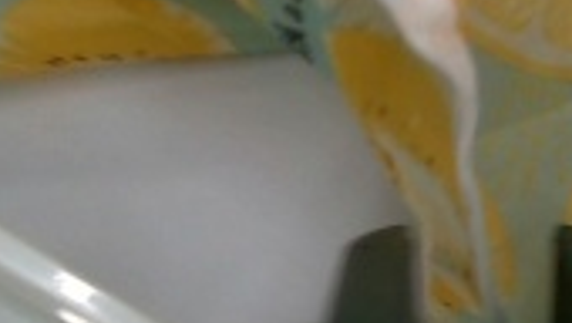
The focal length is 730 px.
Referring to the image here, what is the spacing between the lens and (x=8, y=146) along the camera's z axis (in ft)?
0.482

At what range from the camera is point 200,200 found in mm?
148

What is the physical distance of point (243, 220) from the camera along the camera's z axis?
0.485 ft

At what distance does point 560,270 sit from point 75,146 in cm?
9.6

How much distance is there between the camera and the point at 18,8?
13.7cm

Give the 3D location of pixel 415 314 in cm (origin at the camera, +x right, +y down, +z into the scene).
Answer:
(1.5, 1.8, 8.3)

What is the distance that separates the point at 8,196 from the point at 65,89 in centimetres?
2.3

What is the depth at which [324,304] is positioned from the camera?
14.4cm

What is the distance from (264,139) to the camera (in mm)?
154

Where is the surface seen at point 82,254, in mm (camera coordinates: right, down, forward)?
(-37, 18, 142)

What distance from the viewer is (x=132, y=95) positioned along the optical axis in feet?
0.502

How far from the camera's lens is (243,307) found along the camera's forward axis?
142 millimetres

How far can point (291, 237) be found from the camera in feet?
0.486

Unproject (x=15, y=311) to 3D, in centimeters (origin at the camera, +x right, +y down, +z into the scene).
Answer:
(-4.7, 2.7, 13.6)
